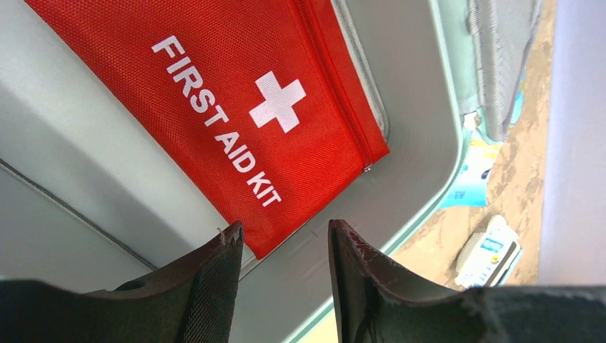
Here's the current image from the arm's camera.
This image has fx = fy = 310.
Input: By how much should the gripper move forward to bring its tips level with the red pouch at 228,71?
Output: Approx. 7.1 centimeters.
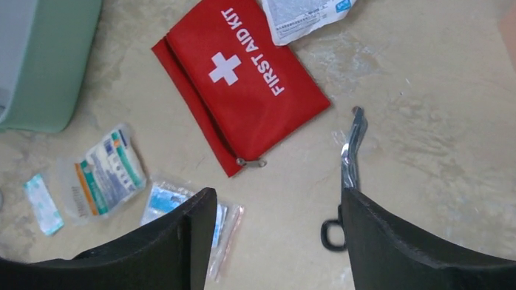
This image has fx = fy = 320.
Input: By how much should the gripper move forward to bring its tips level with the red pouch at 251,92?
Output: Approx. 18.8 centimeters.
